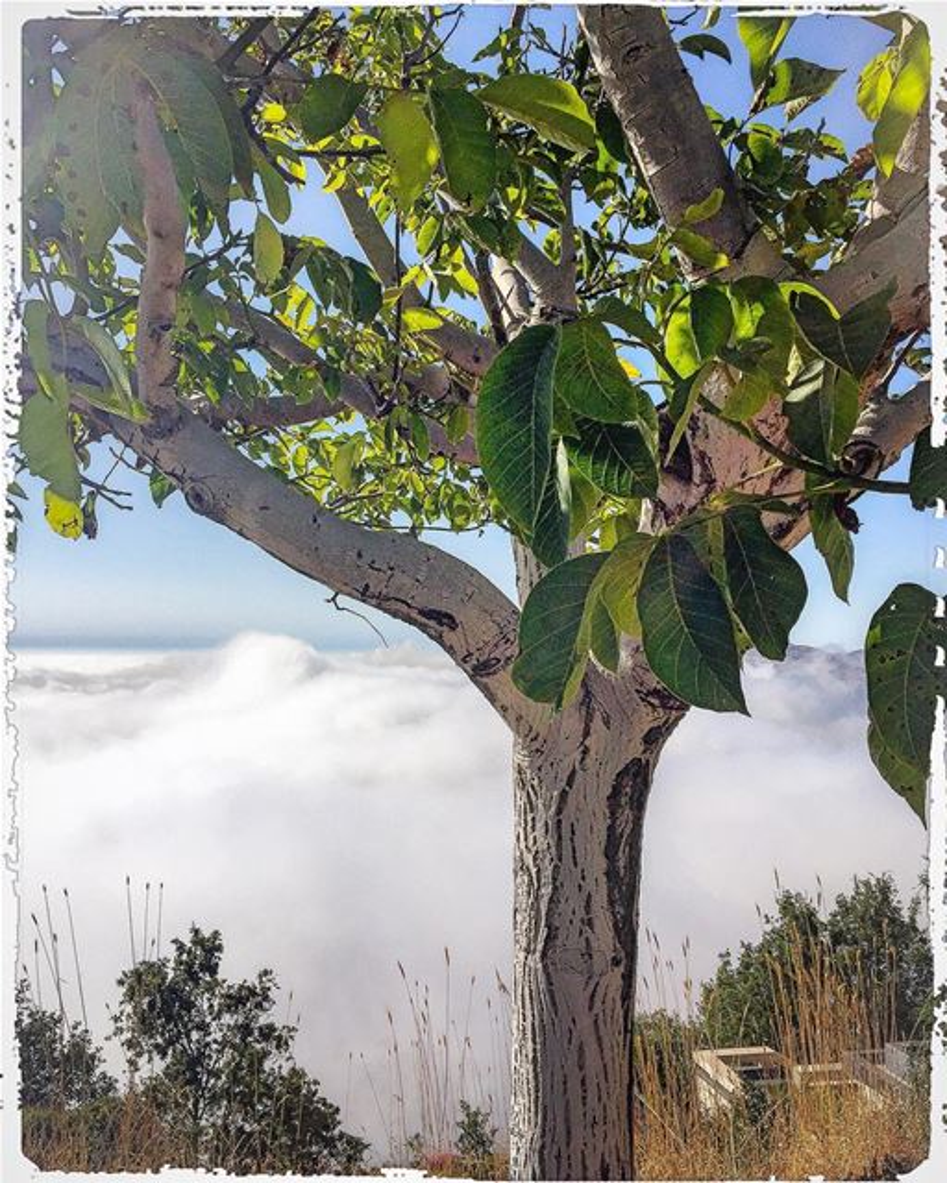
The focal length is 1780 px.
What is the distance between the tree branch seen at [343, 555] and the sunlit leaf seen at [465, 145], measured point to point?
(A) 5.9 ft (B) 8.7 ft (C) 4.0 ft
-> (C) 4.0 ft
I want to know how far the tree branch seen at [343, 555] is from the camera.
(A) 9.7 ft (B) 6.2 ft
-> (A) 9.7 ft
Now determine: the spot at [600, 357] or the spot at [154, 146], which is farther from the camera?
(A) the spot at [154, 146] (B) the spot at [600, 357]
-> (A) the spot at [154, 146]
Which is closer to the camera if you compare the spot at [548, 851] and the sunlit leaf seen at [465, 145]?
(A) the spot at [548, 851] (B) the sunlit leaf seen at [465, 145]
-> (B) the sunlit leaf seen at [465, 145]
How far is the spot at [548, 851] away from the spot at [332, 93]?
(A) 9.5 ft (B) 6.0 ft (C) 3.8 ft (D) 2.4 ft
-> (B) 6.0 ft
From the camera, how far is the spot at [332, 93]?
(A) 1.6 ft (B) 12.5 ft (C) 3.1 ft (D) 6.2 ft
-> (D) 6.2 ft
